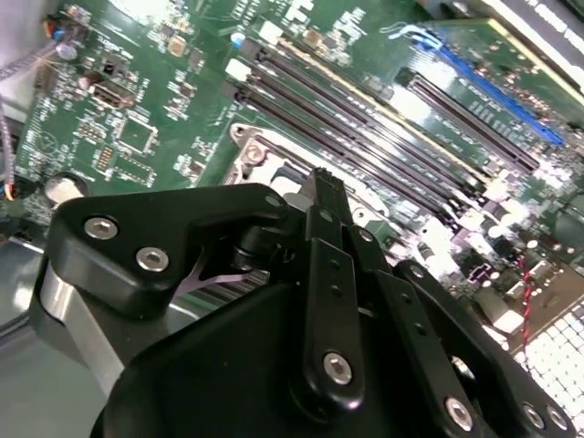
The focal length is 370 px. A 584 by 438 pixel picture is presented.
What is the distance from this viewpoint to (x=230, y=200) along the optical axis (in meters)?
0.103

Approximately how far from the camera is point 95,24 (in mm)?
164

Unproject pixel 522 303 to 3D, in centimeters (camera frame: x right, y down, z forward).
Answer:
(14.5, 5.3, 22.8)

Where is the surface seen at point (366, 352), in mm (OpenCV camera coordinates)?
(16, 29, 80)

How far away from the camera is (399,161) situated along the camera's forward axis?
0.648 feet

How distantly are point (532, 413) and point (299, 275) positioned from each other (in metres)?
0.058

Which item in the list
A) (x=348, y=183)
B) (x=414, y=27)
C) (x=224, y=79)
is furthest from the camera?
(x=348, y=183)

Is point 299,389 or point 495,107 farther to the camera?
point 495,107

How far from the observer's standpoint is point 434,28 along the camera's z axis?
14.9 centimetres

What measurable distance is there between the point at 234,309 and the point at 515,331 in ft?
0.724

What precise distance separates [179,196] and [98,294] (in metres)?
0.032

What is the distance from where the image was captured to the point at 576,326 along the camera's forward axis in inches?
7.93

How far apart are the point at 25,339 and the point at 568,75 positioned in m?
0.241

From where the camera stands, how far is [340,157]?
19.6cm

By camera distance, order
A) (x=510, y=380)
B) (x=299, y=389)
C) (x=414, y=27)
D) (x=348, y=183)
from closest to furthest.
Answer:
(x=299, y=389) → (x=510, y=380) → (x=414, y=27) → (x=348, y=183)

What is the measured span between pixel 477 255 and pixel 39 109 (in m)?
0.257

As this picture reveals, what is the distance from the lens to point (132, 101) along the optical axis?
180 mm

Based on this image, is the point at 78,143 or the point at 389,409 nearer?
the point at 389,409

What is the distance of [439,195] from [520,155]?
0.045 m

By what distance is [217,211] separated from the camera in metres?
0.095

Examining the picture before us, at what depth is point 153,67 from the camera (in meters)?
0.173

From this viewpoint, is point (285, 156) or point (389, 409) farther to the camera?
point (285, 156)

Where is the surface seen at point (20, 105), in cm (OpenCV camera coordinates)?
(-14.4, -6.0, 19.2)
